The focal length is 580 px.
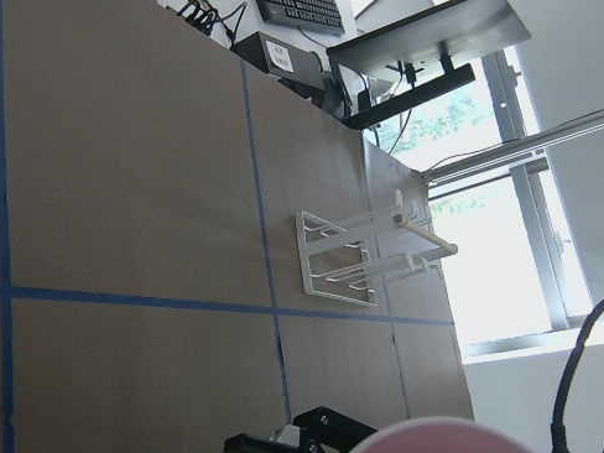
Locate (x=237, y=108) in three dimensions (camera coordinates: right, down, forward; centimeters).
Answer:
(-9.6, -17.3, 85.0)

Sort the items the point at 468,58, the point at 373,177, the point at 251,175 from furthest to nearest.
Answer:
the point at 468,58 > the point at 373,177 > the point at 251,175

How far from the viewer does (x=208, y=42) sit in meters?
0.833

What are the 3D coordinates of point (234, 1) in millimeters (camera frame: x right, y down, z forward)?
(-134, -443, 1150)

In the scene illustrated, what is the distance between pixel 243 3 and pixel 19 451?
96.7 cm

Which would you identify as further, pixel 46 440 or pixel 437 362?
pixel 437 362

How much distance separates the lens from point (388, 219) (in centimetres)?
82.1

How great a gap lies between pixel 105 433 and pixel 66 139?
28.3cm

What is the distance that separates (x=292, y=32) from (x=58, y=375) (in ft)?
3.465

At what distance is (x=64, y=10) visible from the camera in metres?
0.605

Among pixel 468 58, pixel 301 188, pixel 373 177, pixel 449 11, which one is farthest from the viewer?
pixel 468 58

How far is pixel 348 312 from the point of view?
975mm

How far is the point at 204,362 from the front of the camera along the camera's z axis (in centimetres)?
63.9

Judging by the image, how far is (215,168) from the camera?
2.496ft

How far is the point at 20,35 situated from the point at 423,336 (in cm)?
97.8

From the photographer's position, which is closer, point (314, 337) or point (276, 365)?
point (276, 365)

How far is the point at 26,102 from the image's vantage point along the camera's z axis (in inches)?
20.86

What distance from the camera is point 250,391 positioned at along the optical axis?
27.37 inches

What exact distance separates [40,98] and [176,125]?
19.4 cm

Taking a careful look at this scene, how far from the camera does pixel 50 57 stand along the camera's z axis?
56.9 cm

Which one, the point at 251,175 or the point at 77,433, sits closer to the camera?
the point at 77,433

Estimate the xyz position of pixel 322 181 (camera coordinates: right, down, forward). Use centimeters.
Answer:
(3.6, -8.0, 103.0)

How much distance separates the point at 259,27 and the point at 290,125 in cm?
34.2
